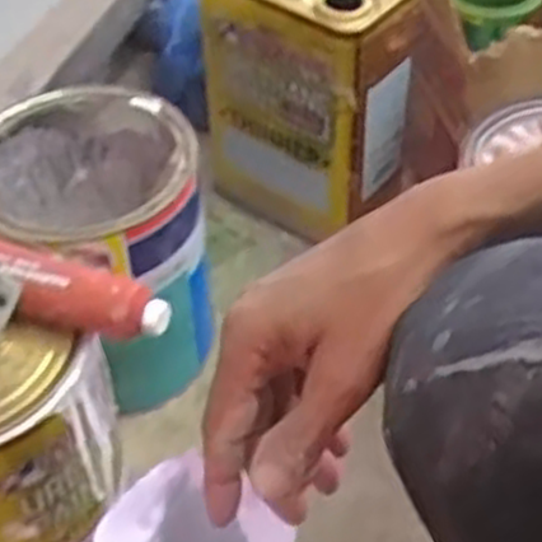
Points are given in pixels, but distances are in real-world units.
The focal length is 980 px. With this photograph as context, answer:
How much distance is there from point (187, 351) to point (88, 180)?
6.59 inches

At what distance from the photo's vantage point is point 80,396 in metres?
0.58

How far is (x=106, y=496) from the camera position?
2.167 feet

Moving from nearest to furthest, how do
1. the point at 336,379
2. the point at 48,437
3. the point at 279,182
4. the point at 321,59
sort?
1. the point at 336,379
2. the point at 48,437
3. the point at 321,59
4. the point at 279,182

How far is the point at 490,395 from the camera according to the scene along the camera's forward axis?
0.34 meters

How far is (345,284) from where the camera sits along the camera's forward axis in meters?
0.41

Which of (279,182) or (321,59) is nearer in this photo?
(321,59)

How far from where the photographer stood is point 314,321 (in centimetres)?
41.2

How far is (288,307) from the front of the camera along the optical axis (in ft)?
1.37

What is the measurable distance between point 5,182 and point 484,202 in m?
0.47

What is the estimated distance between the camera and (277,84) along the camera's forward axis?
2.607 ft

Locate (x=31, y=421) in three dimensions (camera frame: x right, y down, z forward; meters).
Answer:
(-0.132, 0.082, 0.557)

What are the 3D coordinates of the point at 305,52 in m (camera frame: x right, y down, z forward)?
(0.027, -0.169, 0.753)

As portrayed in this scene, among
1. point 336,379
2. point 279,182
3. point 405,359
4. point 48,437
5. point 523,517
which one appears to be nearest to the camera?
point 523,517

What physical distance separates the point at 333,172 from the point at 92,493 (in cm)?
33.4

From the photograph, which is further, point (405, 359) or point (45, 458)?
point (45, 458)

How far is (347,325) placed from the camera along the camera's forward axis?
1.348 ft

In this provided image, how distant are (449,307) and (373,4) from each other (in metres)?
0.43

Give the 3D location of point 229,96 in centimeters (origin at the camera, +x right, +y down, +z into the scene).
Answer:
(-3.6, -15.1, 84.2)

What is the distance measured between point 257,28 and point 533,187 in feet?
1.31

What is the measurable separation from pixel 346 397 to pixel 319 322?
0.108ft

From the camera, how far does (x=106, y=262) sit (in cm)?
66.2
